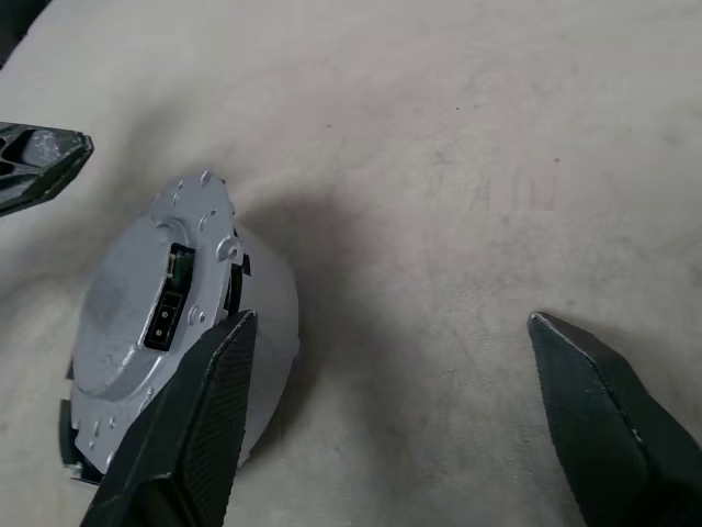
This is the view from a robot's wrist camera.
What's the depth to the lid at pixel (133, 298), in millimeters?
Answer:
117
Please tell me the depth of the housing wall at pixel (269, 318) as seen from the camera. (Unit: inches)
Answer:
4.2
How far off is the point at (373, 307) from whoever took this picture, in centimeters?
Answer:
12.4
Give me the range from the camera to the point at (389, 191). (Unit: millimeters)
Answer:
142
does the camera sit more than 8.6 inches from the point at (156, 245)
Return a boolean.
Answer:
False
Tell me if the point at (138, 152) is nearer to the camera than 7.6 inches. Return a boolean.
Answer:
False
